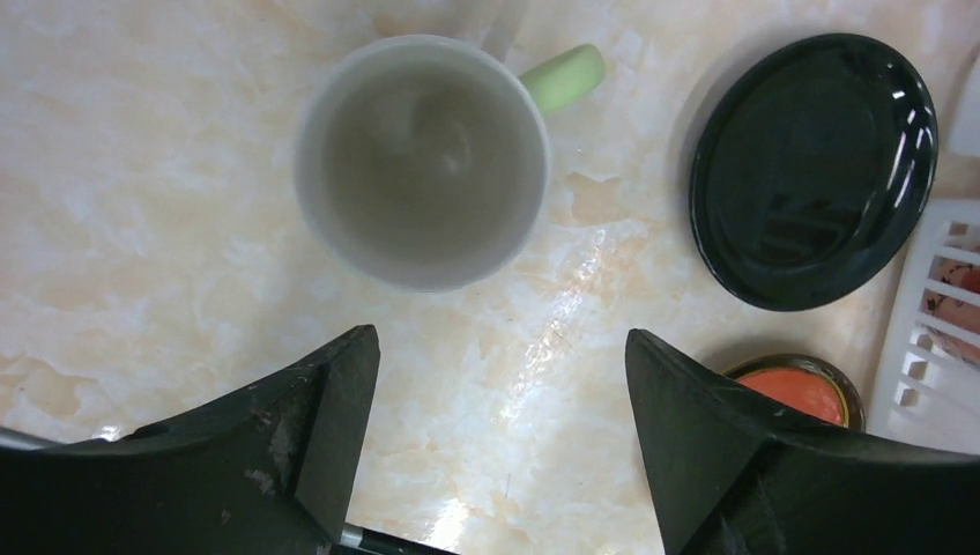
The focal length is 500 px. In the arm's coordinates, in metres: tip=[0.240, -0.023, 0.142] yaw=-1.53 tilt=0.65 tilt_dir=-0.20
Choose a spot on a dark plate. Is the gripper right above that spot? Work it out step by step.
Dark plate: at (815, 168)
Spot straight below the gripper: (456, 258)
Gap right in the picture: about 0.203 m
Gap up in the picture: about 0.049 m
Picture right, in the arm's axes = (cos(yaw), sin(yaw)) = (cos(-1.53), sin(-1.53)) = (0.041, -0.999)
Picture up, in the arm's axes = (-sin(yaw), cos(yaw)) = (0.999, 0.041)
Move = gap right * picture right + gap up * picture up = 0.203 * (0.041, -0.999) + 0.049 * (0.999, 0.041) = (0.057, -0.201) m
Goal = tip + move = (0.240, -0.023) + (0.057, -0.201) = (0.297, -0.224) m
Distance to move = sqrt(0.057^2 + (-0.201)^2) = 0.209 m
Lined up (within 0.02 m)? 0.209 >= 0.02, so no
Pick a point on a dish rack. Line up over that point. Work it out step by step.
Dish rack: at (923, 413)
Spot straight below the gripper: (456, 258)
Gap right in the picture: about 0.273 m
Gap up in the picture: about -0.093 m
Picture right, in the arm's axes = (cos(yaw), sin(yaw)) = (cos(-1.53), sin(-1.53)) = (0.041, -0.999)
Picture up, in the arm's axes = (-sin(yaw), cos(yaw)) = (0.999, 0.041)
Move = gap right * picture right + gap up * picture up = 0.273 * (0.041, -0.999) + (-0.093) * (0.999, 0.041) = (-0.082, -0.277) m
Goal = tip + move = (0.240, -0.023) + (-0.082, -0.277) = (0.158, -0.300) m
Distance to move = sqrt((-0.082)^2 + (-0.277)^2) = 0.289 m
Lined up before moving (within 0.02 m)? 0.289 >= 0.02, so no
